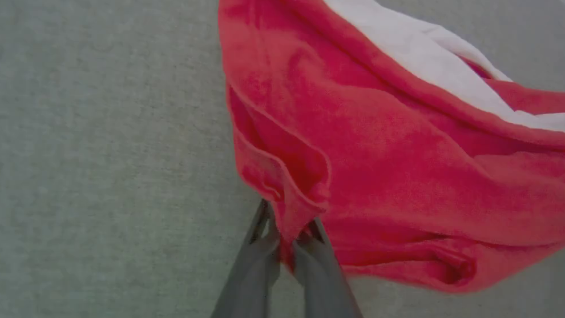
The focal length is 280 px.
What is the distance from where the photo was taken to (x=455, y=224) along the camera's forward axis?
14.7 cm

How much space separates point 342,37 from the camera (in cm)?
13.5

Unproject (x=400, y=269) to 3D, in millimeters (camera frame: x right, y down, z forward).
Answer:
(60, 56, 138)

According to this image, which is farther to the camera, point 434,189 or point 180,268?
point 434,189

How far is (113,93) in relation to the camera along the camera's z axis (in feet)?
0.40

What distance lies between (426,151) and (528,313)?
0.17 m

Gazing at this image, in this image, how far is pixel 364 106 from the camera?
13.2cm

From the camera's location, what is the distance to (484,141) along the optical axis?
16.7 cm

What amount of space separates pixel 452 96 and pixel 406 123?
0.152 ft

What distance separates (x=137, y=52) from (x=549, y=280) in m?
0.31

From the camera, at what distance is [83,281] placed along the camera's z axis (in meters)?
0.11

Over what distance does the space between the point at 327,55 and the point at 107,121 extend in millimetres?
104

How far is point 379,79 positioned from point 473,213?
0.302ft

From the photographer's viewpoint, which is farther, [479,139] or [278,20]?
[479,139]

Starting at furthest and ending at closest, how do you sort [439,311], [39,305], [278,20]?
[439,311] → [278,20] → [39,305]

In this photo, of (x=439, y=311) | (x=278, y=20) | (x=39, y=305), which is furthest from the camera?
(x=439, y=311)

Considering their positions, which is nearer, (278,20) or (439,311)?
(278,20)

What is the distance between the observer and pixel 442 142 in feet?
0.47

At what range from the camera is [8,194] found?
0.10 metres

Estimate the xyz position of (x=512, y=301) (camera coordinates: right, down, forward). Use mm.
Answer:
(161, 101, 183)

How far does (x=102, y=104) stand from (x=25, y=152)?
0.107ft

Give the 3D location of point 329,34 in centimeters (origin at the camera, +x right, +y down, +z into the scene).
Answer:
(2.3, -6.0, 13.5)

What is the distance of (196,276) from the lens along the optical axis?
0.392 feet
